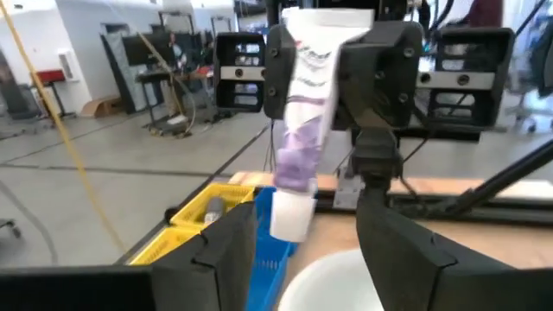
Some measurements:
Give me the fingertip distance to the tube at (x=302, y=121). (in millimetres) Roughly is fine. around 42 mm
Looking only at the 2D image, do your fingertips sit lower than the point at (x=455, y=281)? no
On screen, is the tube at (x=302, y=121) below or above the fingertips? above
